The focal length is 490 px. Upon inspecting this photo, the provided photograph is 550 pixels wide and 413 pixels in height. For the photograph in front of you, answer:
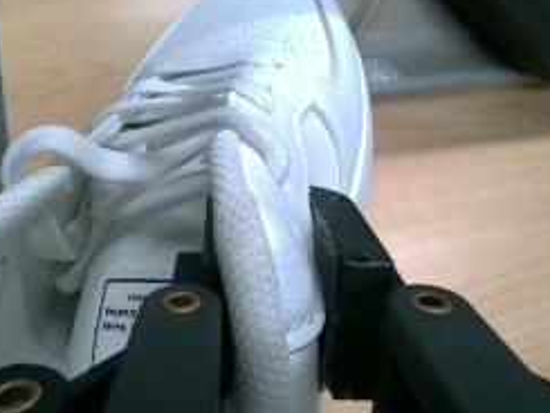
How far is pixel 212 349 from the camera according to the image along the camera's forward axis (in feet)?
0.21

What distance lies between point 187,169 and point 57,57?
6.66 inches

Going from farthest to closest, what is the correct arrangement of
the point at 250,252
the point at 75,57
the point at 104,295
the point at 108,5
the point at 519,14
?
the point at 519,14, the point at 108,5, the point at 75,57, the point at 104,295, the point at 250,252

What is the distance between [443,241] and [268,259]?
192 millimetres

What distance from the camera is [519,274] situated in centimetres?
25.9

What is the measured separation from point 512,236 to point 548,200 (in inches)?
1.51

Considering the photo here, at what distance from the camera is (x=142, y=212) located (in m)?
0.12

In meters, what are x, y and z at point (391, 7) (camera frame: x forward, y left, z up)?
(0.320, -0.073, 0.126)

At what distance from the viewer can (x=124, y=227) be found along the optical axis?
0.12 m

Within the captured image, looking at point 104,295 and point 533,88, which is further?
point 533,88

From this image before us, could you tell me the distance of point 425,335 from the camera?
0.07 meters

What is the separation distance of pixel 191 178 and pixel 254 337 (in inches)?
1.96

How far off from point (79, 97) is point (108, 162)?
138mm

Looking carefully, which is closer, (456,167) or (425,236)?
(425,236)

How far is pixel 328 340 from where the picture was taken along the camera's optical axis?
85mm

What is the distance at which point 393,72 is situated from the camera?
29.1cm

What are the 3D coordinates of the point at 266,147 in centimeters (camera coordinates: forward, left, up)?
(10.2, 0.2, 1.2)

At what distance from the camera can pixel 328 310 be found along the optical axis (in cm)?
8.7

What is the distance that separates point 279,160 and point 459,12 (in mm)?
287

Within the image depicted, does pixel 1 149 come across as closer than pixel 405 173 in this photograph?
No

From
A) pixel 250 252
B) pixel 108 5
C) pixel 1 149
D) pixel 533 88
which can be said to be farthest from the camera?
pixel 1 149

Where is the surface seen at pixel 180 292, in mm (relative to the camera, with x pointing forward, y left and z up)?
(77, 15, -14)

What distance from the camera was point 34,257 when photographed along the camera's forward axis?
4.34 inches
